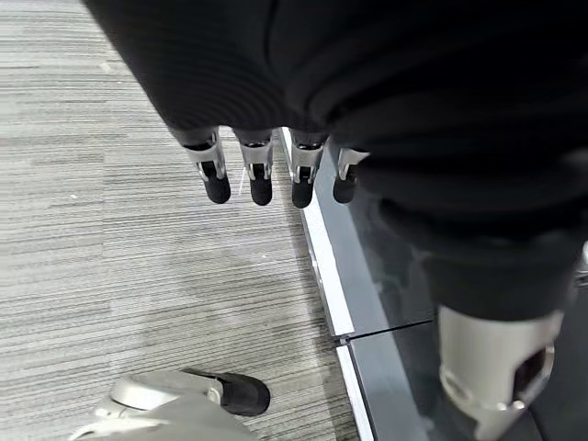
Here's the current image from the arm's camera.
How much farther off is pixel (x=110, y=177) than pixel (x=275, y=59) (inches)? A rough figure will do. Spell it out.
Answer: twenty-four inches
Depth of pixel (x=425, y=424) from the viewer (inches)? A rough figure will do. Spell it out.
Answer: eighteen inches
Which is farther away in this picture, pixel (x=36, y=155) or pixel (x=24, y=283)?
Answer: pixel (x=36, y=155)
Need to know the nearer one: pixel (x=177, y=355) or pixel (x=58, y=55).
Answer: pixel (x=177, y=355)
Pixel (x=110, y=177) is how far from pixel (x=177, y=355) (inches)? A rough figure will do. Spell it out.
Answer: seventeen inches
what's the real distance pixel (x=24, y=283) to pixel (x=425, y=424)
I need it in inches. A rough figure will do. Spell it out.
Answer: thirty inches
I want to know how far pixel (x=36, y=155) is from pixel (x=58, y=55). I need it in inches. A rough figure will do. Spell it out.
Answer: thirteen inches
